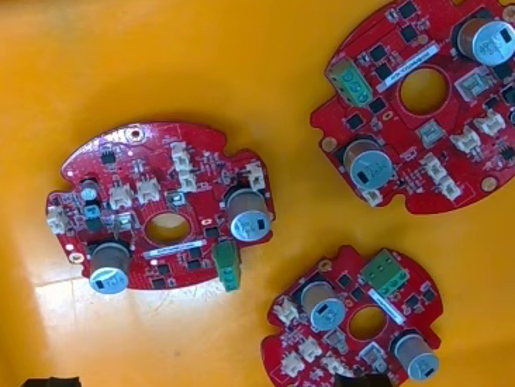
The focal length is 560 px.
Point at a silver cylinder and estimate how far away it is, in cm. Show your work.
Pixel: (486, 41)
Endpoints: (487, 18), (487, 65)
Size in pixels = 65 - 18 = 47 px
Physical size ≈ 1.6 cm
Distance from the camera = focal length × physical size / size in pixels = 560 × 1.6 / 47 = 19.1 cm
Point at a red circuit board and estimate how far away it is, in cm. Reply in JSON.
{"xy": [418, 304], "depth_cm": 26.6}
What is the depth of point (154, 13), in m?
0.20
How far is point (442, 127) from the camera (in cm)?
21.9
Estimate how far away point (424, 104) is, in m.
0.22
